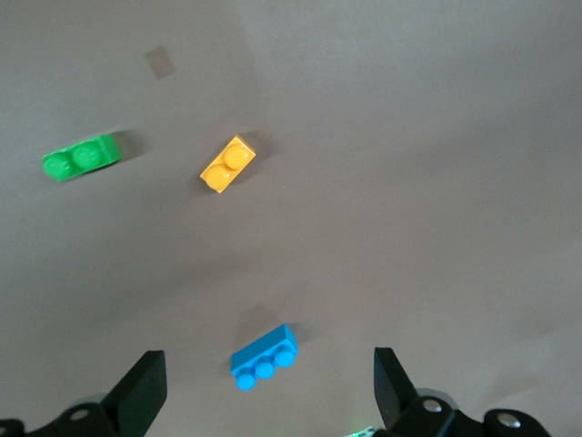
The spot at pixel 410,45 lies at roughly 42.5 centimeters from the camera.
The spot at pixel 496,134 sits 47.7 centimeters from the camera.
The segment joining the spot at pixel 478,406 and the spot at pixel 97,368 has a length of 65.1 centimeters.
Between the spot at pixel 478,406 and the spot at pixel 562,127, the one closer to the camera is the spot at pixel 562,127.
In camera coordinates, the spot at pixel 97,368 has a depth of 50.5 centimeters.
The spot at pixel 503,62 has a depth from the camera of 44.7 centimeters.
